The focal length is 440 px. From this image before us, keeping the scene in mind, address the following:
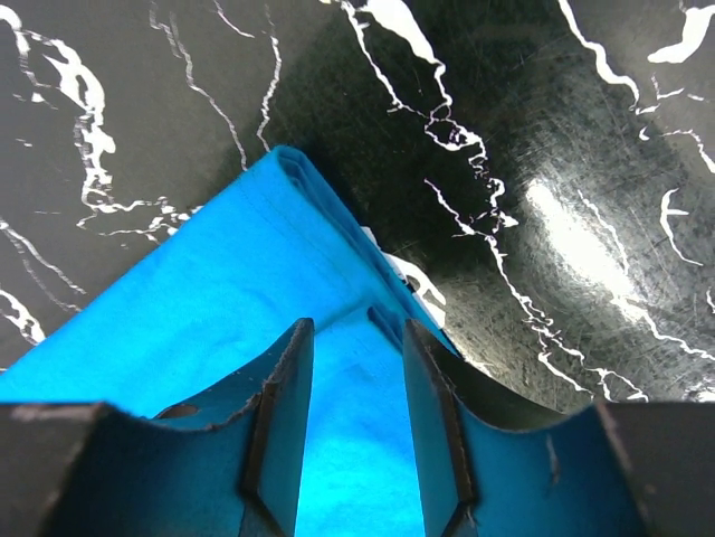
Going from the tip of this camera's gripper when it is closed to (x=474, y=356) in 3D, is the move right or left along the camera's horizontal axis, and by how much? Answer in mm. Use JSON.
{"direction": "right", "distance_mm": 46}

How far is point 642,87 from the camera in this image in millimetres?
124

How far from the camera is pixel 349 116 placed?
14.7 cm

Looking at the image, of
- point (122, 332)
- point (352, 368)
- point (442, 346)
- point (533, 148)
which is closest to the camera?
point (442, 346)

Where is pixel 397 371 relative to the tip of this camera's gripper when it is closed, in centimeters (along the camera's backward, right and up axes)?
(-2.8, 1.6, -2.0)

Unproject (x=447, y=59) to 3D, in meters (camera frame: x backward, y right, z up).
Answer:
(-0.133, 0.026, 0.065)

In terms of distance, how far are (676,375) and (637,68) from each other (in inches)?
4.17

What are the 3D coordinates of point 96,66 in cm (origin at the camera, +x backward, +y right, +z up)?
(-16.2, -10.0, 7.7)

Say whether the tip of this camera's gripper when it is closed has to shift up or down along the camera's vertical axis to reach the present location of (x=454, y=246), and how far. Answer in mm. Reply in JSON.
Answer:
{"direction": "up", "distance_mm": 29}

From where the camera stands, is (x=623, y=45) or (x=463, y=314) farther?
(x=463, y=314)

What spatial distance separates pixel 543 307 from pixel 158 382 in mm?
184

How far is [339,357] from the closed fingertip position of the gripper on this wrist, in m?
0.035

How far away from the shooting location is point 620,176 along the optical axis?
0.134m

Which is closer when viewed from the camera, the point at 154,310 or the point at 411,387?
the point at 411,387

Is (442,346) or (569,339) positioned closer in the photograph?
(442,346)

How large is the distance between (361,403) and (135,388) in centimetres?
12.2

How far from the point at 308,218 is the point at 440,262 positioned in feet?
0.164

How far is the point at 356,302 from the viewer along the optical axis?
0.167m

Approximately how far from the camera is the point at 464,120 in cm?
13.9

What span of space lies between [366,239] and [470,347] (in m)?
0.059

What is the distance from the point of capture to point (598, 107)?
0.421ft

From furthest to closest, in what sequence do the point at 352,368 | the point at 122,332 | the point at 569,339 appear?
1. the point at 122,332
2. the point at 352,368
3. the point at 569,339

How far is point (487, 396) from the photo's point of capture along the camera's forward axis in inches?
3.26

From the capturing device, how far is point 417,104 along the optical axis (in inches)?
5.52

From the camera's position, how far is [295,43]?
0.465ft

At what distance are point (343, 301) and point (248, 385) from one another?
0.081 m

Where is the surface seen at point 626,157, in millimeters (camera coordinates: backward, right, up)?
(-132, 80, 35)
